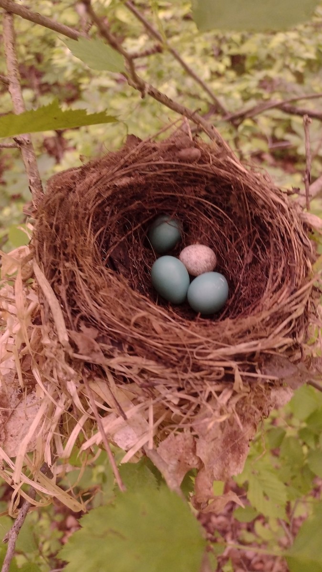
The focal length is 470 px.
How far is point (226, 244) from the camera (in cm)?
28.5
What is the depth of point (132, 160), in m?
0.246
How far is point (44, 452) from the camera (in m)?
0.195
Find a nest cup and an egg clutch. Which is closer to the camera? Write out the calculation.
Nest cup: pixel (159, 331), depth ~ 20.3 cm
Egg clutch: pixel (184, 268), depth ~ 27.6 cm
Depths: 20.3 < 27.6
Answer: nest cup
